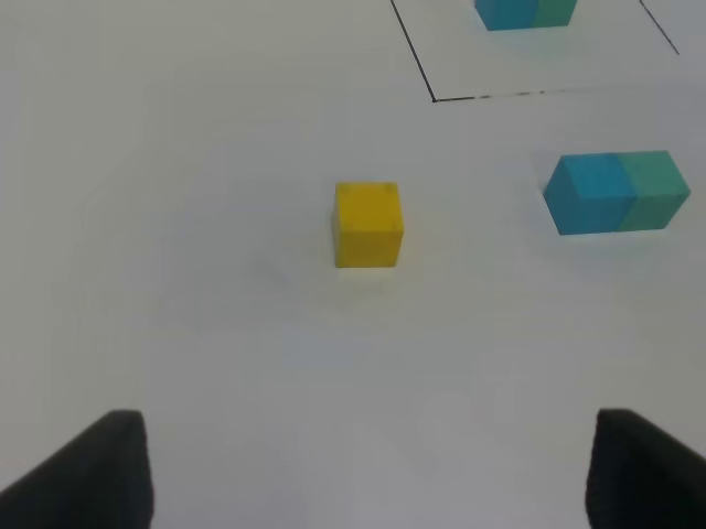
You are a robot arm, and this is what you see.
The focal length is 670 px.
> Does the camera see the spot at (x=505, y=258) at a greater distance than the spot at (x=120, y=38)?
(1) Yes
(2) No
(2) No
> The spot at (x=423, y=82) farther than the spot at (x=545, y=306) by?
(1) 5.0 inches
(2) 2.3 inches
(1) 5.0 inches
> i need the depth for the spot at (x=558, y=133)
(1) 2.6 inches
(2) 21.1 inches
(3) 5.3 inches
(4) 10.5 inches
(2) 21.1 inches
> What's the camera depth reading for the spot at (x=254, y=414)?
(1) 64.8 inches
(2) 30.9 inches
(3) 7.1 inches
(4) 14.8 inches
(4) 14.8 inches
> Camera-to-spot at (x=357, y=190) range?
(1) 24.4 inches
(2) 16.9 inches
(2) 16.9 inches
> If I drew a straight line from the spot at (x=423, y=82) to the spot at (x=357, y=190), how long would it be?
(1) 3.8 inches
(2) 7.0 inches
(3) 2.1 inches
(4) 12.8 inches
(2) 7.0 inches
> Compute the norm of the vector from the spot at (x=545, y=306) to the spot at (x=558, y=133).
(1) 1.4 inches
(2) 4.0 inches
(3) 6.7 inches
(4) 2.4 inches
(3) 6.7 inches
